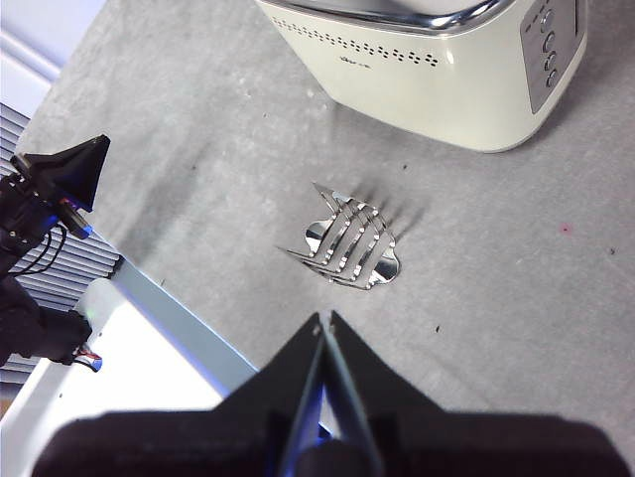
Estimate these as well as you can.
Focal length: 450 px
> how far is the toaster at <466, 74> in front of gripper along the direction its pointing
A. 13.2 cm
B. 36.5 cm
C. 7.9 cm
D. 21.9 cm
D
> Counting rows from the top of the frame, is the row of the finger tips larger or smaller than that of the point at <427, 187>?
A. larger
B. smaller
A
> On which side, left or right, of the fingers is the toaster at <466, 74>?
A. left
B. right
B
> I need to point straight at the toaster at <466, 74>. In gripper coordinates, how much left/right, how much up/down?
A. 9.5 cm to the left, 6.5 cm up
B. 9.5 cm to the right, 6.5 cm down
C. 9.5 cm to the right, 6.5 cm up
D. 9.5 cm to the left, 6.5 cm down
C
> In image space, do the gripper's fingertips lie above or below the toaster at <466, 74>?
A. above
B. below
B
